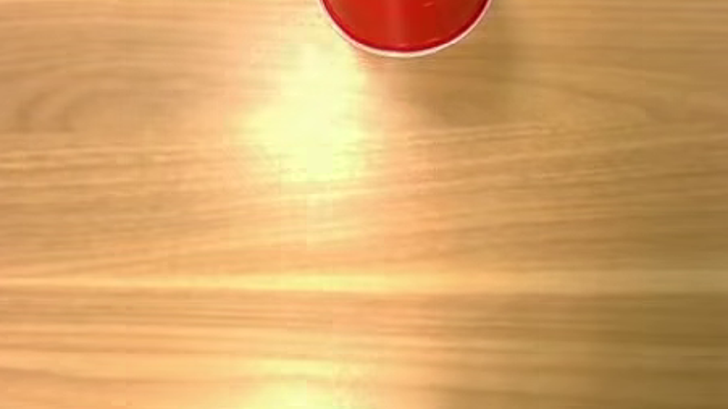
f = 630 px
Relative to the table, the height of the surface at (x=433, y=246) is 0.0 centimetres.
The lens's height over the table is 29.8 centimetres.
